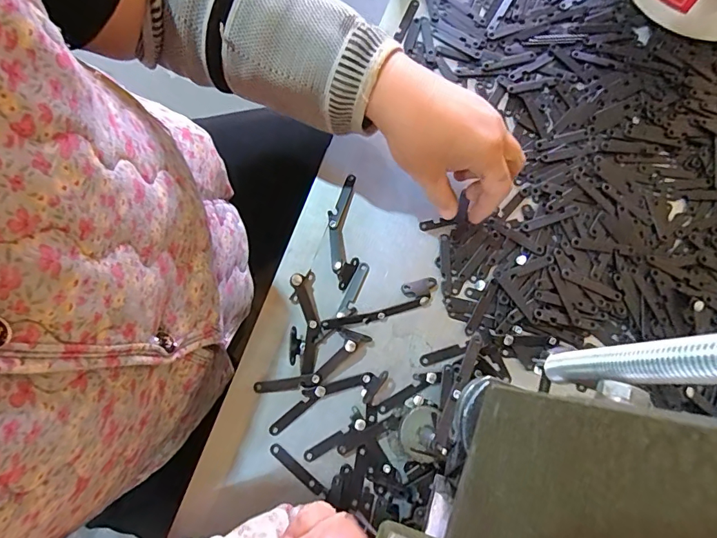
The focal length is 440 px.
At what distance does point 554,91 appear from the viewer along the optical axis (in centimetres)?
40.4

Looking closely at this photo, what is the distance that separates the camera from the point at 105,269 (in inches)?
9.16

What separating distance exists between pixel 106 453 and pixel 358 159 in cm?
28.1

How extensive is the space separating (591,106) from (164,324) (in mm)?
401

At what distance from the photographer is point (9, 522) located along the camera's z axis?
21.2 cm

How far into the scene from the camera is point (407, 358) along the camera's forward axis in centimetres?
35.4

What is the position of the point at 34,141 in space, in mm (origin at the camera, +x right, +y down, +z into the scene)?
(-140, -55, 191)

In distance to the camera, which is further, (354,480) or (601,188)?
(601,188)

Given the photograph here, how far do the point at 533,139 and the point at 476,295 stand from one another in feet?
0.495

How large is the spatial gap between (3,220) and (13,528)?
15.1 centimetres

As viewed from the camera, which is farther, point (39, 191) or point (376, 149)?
point (376, 149)

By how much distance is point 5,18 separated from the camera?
17.2 cm

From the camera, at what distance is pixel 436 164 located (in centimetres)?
31.2

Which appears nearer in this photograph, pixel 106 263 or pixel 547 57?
pixel 106 263

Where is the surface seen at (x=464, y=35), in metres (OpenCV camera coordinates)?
(0.099, -0.218, 0.414)

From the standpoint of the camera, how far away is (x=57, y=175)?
0.200 metres

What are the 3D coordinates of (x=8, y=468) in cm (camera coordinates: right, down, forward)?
(-16.0, 9.1, 20.3)

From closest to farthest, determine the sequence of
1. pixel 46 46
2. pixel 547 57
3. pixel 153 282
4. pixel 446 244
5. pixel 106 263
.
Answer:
pixel 46 46
pixel 106 263
pixel 153 282
pixel 446 244
pixel 547 57

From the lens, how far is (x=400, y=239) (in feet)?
1.221

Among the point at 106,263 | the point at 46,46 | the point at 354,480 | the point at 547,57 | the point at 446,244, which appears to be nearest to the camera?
the point at 46,46

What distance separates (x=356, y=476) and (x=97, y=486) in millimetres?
172

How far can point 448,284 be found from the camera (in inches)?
14.45

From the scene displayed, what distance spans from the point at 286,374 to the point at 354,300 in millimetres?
79
